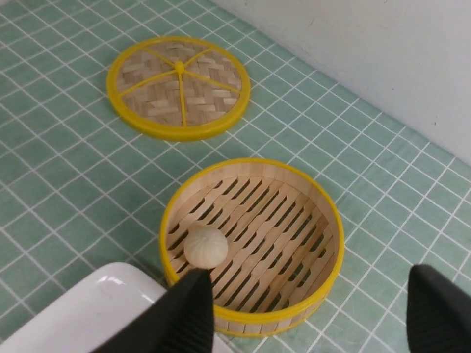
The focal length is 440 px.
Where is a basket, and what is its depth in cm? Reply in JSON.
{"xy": [249, 196], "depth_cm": 61.4}
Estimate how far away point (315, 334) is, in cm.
54.4
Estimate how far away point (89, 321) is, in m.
0.51
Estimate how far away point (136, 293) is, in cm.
53.5
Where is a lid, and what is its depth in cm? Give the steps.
Position in the image: (177, 80)
Endpoints: (107, 88), (249, 88)
Apparent size = 249 - 107 = 142 px
Real size ≈ 22.4 cm
Distance from the camera = focal length * real size / apparent size = 440 * 22.4 / 142 = 69.4 cm
